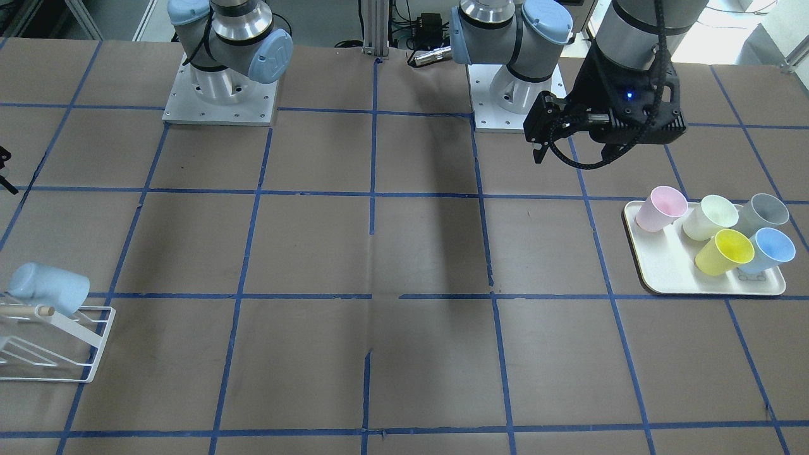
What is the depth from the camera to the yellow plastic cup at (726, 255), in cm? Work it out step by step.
Opposite edges: (706, 275), (745, 235)
Real span: about 10.5 cm
Apparent span = sqrt((745 - 706)^2 + (275 - 235)^2) = 56 px
Focal length: about 440 px
Distance from the camera = focal length * real span / apparent span = 440 * 10.5 / 56 = 82.5 cm
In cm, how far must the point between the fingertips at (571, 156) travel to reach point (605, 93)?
14.0
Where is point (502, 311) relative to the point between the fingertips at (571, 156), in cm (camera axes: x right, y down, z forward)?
-3.3, 25.4, 27.1
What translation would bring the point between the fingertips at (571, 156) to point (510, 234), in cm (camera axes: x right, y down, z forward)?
0.4, 10.6, 35.8
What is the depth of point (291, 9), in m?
2.33
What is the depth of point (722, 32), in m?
2.58
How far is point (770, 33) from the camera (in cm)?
241.5
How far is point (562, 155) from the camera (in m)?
1.05
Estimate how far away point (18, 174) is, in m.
0.95
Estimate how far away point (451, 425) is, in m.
0.74
